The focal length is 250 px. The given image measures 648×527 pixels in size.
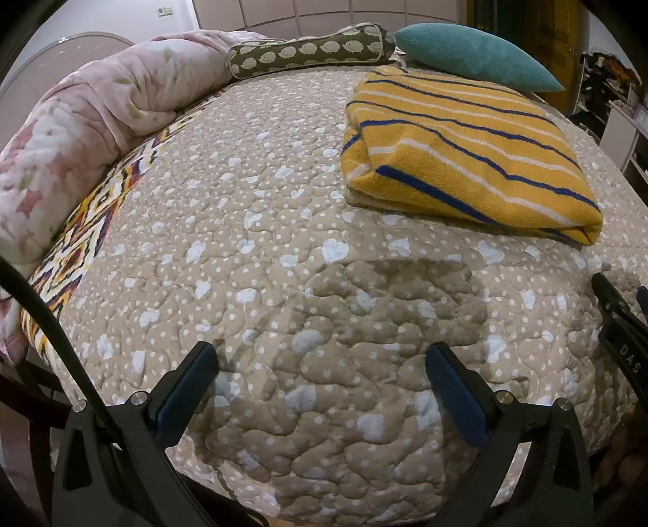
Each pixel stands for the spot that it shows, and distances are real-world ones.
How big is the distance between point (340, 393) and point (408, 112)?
7.17 inches

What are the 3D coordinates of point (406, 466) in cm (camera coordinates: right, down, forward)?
(3.7, 8.3, 7.8)

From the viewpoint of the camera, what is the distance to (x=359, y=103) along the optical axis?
147mm

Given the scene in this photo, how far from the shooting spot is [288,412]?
0.309ft

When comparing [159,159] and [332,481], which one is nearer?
[332,481]

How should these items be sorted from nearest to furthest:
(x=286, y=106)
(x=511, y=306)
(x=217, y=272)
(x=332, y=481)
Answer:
(x=332, y=481), (x=511, y=306), (x=217, y=272), (x=286, y=106)

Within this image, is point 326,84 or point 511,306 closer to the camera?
point 511,306

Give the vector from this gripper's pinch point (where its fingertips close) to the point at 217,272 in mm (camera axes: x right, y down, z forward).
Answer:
(-63, -35, 12)

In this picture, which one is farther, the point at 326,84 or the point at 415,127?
the point at 326,84

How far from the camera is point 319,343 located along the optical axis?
0.111m

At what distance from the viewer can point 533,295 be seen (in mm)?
106

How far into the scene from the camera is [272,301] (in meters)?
0.127

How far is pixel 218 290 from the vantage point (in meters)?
0.134

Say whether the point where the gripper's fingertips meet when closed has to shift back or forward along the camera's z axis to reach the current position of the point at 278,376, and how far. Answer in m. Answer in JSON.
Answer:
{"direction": "back", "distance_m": 0.027}

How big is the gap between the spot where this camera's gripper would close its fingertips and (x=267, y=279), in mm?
43

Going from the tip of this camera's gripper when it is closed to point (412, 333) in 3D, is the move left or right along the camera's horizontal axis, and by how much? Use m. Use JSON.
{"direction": "right", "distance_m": 0.042}

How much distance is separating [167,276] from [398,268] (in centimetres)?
14.6

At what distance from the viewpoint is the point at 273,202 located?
17.6 centimetres

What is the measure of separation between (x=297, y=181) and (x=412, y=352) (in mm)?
150

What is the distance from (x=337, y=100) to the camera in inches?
11.43

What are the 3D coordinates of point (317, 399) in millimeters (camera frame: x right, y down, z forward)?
(-2, 54, 97)

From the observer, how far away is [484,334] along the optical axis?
0.101 meters

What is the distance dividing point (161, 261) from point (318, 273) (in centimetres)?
11.6

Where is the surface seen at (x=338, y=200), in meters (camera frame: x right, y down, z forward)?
(0.012, -0.049, 0.168)

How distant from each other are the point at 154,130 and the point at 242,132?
31.4 centimetres

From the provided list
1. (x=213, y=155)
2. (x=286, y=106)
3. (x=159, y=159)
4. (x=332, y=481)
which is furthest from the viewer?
(x=286, y=106)

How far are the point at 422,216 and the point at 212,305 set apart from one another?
0.138 m
